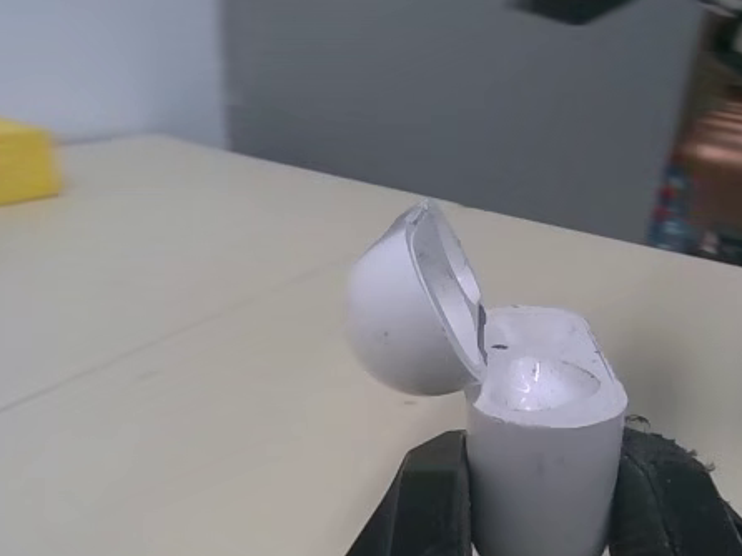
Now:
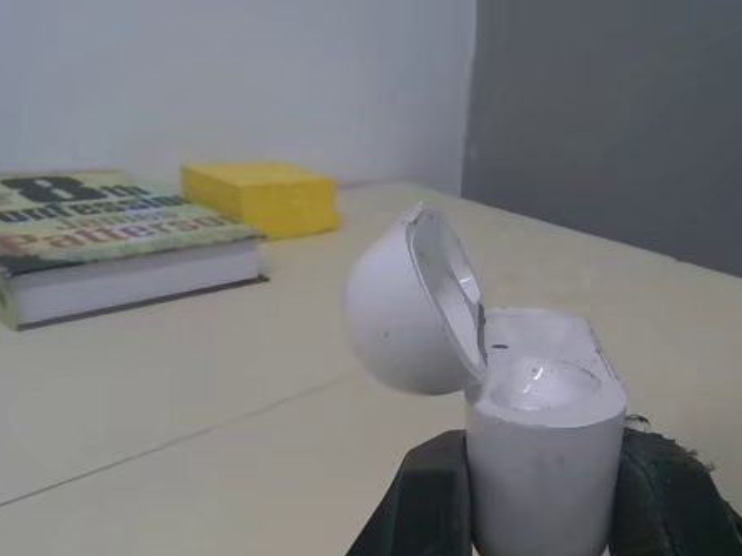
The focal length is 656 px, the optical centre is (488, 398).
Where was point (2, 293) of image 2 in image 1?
out of view
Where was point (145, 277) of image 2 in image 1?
out of view
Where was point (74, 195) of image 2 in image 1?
out of view
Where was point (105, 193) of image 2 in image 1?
out of view
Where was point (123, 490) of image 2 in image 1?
out of view
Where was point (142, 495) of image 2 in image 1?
out of view
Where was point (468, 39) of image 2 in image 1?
out of view
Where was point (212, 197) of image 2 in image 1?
out of view
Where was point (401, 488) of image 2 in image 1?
on the gripper
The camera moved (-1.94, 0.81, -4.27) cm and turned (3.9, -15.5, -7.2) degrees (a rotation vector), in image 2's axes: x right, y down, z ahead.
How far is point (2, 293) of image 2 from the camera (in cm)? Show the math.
In image 1: out of view, so can't triangulate
Depth by eye ~ 36.3 cm
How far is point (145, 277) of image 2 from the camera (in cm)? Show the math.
In image 1: out of view, so can't triangulate
Depth by eye ~ 42.4 cm
